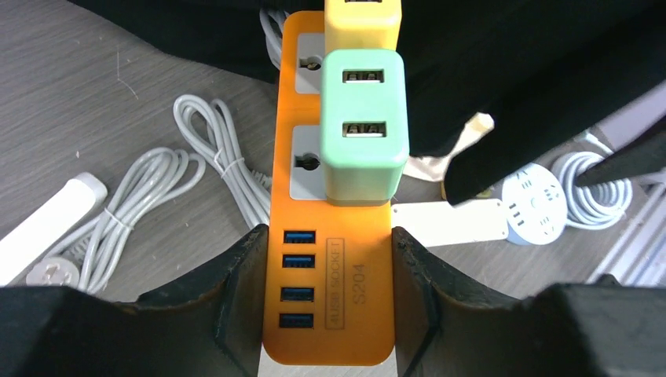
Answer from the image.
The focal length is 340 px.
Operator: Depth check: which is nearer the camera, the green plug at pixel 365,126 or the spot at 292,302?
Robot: green plug at pixel 365,126
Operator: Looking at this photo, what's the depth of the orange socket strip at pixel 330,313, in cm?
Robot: 12.0
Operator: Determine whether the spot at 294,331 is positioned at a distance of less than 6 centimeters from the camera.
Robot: no
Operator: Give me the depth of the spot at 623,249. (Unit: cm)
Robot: 51.2
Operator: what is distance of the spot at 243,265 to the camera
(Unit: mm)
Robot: 99
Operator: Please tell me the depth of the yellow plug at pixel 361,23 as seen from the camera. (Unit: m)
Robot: 0.102
